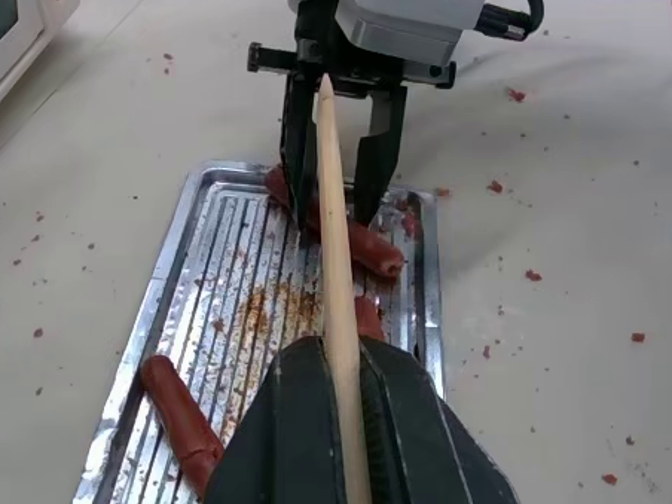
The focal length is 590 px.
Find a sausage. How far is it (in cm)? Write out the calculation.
Pixel: (196, 448)
Opposite edges: (165, 432), (203, 415)
Span in pixels = sqrt((203 - 165)**2 + (432 - 415)**2) = 42 px
True span ~ 1.6 cm
Depth = focal length * true span / span in pixels = 590 * 1.6 / 42 = 22.5 cm
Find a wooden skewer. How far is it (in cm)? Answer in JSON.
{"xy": [342, 345], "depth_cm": 8.7}
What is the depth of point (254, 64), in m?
0.306
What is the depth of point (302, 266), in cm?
29.6
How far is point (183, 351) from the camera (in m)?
0.265
